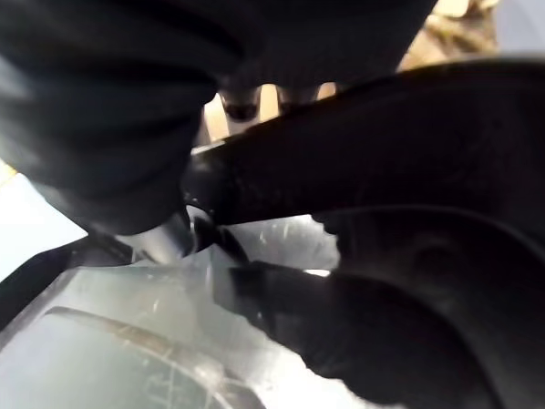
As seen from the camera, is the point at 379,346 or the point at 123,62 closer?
the point at 123,62

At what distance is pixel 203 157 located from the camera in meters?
0.122

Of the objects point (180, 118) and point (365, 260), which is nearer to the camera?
point (180, 118)

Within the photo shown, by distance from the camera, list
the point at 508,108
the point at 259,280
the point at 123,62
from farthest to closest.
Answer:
the point at 259,280, the point at 508,108, the point at 123,62

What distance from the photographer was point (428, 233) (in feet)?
0.391

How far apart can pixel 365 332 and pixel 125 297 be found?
0.118 meters

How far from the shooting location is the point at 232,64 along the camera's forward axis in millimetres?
61

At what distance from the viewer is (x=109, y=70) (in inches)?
1.79

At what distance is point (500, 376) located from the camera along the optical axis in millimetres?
99

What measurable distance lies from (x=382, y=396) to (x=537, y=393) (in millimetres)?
48

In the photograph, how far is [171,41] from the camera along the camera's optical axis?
0.158 feet

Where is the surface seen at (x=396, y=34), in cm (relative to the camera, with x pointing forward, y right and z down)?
(7.0, 2.9, -4.0)

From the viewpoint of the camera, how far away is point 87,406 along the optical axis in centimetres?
11.8

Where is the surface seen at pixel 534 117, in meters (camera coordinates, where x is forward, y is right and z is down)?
(0.090, 0.079, -0.026)

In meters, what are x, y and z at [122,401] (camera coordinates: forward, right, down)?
(0.116, -0.063, 0.083)

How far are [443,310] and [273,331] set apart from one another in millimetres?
67

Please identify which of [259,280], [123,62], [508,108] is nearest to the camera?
[123,62]

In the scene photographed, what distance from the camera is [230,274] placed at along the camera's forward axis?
14.0cm

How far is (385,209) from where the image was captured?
0.119 metres

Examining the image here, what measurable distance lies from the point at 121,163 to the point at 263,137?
6.3 cm

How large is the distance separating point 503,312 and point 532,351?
0.045 feet

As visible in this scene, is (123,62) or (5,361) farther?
(5,361)

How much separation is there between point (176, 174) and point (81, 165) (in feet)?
0.082
